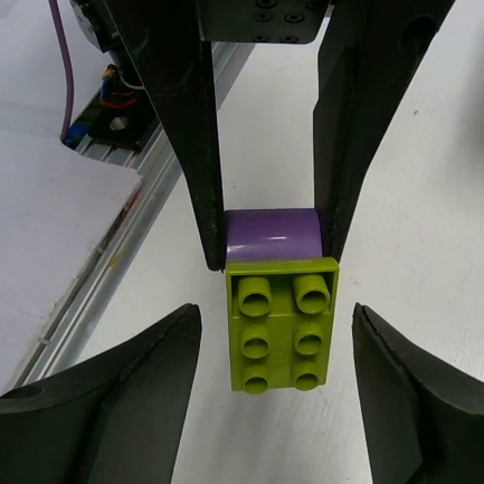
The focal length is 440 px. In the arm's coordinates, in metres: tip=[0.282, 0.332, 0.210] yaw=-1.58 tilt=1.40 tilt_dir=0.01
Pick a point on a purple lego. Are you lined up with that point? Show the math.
Purple lego: pixel (275, 233)
Going straight down, the gripper lands at: (275, 315)
Offset right in the picture ~ 0.002 m
Offset up in the picture ~ 0.020 m
Picture right, in the arm's axes = (cos(yaw), sin(yaw)) = (cos(-1.58), sin(-1.58)) = (-0.009, -1.000)
Picture up, in the arm's axes = (-sin(yaw), cos(yaw)) = (1.000, -0.009)
Move = offset right * picture right + offset up * picture up = 0.002 * (-0.009, -1.000) + 0.020 * (1.000, -0.009) = (0.020, -0.002) m
Target = tip + move = (0.282, 0.332) + (0.020, -0.002) = (0.302, 0.330) m
Length of the move = sqrt(0.020**2 + (-0.002)**2) = 0.02010 m
Lined up (within 0.02 m)? 0.02010 >= 0.02, so no
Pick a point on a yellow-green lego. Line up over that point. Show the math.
Yellow-green lego: pixel (280, 300)
Going straight down, the gripper lands at: (275, 315)
Offset right in the picture ~ 0.004 m
Offset up in the picture ~ -0.004 m
Picture right, in the arm's axes = (cos(yaw), sin(yaw)) = (cos(-1.58), sin(-1.58)) = (-0.009, -1.000)
Picture up, in the arm's axes = (-sin(yaw), cos(yaw)) = (1.000, -0.009)
Move = offset right * picture right + offset up * picture up = 0.004 * (-0.009, -1.000) + (-0.004) * (1.000, -0.009) = (-0.004, -0.004) m
Target = tip + move = (0.282, 0.332) + (-0.004, -0.004) = (0.278, 0.328) m
Length of the move = sqrt((-0.004)**2 + (-0.004)**2) = 0.006 m
Lined up before moving (within 0.02 m)? 0.006 < 0.02, so yes
